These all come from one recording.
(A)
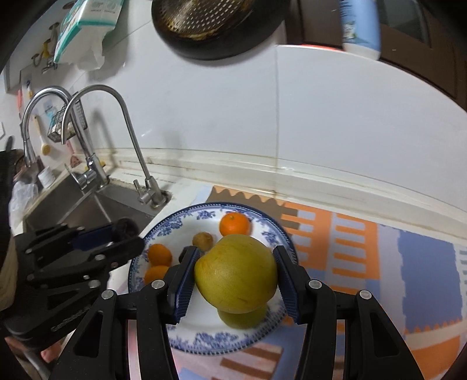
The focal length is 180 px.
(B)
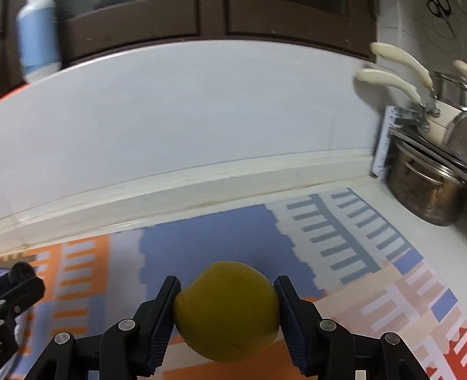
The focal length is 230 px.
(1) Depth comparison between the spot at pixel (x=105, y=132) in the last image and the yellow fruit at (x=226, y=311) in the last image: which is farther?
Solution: The spot at pixel (x=105, y=132) in the last image, I'd say.
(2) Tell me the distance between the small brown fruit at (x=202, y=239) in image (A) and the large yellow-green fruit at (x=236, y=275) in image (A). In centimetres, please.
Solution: Straight line: 14.7 centimetres.
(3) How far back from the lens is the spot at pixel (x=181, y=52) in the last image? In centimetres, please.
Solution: 25.0 centimetres or so.
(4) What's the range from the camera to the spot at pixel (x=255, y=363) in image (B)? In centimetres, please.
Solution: Roughly 15.7 centimetres from the viewpoint.
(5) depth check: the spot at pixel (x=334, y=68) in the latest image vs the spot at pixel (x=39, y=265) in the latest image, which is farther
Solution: The spot at pixel (x=334, y=68) in the latest image.
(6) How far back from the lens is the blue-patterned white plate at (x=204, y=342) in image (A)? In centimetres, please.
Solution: It's 13.5 centimetres away.
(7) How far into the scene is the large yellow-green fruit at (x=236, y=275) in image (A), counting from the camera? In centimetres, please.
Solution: 8.1 centimetres, roughly.
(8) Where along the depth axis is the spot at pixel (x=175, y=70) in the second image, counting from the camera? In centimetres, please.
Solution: Its depth is about 26.0 centimetres.
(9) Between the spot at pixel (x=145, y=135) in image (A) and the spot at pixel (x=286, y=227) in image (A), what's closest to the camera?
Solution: The spot at pixel (x=286, y=227) in image (A) is closer.
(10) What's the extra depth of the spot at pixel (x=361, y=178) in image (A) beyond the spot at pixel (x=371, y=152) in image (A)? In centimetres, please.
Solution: Roughly 3.2 centimetres.
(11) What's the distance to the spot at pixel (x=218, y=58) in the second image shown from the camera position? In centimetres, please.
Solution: I'd estimate 26.8 centimetres.
